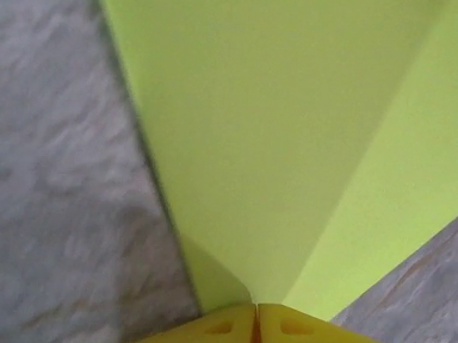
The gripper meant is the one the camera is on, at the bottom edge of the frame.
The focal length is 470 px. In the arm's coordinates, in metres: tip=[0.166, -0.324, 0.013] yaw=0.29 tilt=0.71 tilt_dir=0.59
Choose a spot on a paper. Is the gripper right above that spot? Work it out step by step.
Paper: pixel (301, 83)
Where the gripper would land: (250, 328)
Error right in the picture ~ 0.011 m
Error up in the picture ~ 0.048 m
Picture right, in the arm's axes = (cos(yaw), sin(yaw)) = (cos(0.29), sin(0.29)) = (0.958, 0.286)
Picture up, in the arm's axes = (-sin(yaw), cos(yaw)) = (-0.286, 0.958)
Move = error right * picture right + error up * picture up = 0.011 * (0.958, 0.286) + 0.048 * (-0.286, 0.958) = (-0.003, 0.049) m
Goal = tip + move = (0.166, -0.324) + (-0.003, 0.049) = (0.163, -0.275) m
Length of the move = sqrt((-0.003)**2 + 0.049**2) = 0.049 m
Lined up (within 0.02 m)? 0.049 >= 0.02, so no
